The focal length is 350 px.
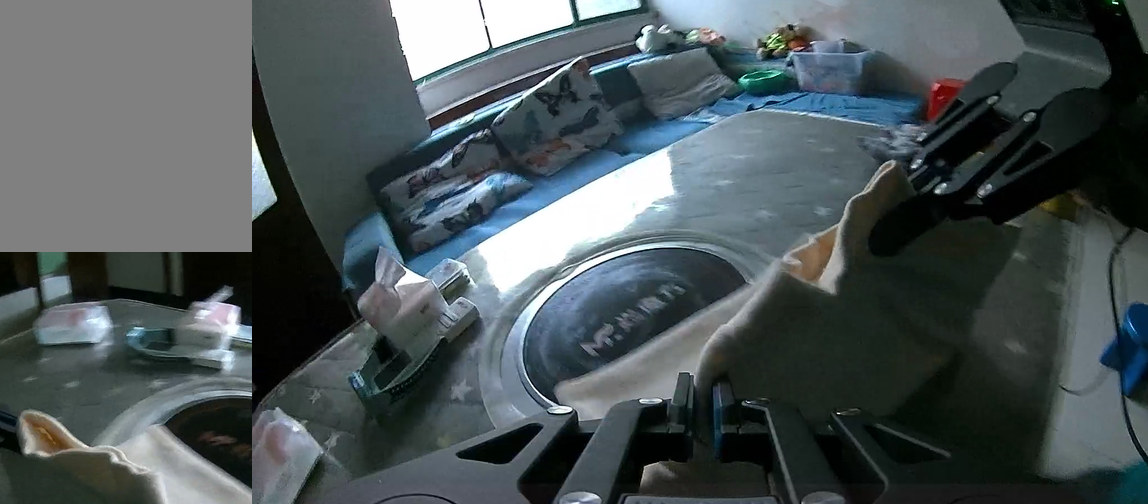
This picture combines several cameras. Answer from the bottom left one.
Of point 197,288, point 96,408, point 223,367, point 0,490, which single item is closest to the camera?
point 0,490

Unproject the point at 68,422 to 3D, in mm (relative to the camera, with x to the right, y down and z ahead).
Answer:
(-78, 58, 463)

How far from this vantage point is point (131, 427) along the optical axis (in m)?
0.44

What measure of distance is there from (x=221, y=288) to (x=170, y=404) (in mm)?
2358

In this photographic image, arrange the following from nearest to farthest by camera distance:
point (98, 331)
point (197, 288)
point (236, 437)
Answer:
point (236, 437)
point (98, 331)
point (197, 288)

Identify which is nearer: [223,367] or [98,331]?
[223,367]

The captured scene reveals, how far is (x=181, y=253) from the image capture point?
260.7cm

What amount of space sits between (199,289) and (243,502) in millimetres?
2648

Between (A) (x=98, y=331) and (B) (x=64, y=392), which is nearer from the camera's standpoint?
(B) (x=64, y=392)

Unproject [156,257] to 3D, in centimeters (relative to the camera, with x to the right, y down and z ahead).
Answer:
(22.5, -98.4, 271.0)

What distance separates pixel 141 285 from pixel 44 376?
8.061 feet

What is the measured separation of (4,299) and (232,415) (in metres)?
4.29

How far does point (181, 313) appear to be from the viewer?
80.7 centimetres

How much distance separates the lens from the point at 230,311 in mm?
629

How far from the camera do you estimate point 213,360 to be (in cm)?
54.4

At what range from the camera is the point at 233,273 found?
2498 mm

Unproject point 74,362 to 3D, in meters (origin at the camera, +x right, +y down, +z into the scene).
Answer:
(-0.093, -0.029, 0.625)

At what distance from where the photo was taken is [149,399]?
49.1 cm

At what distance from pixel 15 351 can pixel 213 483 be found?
0.53 m

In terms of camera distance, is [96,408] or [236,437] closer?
[236,437]

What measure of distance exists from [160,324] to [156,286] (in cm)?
221.6

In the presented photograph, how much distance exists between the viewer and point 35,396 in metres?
0.53

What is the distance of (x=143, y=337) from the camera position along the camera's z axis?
2.047ft
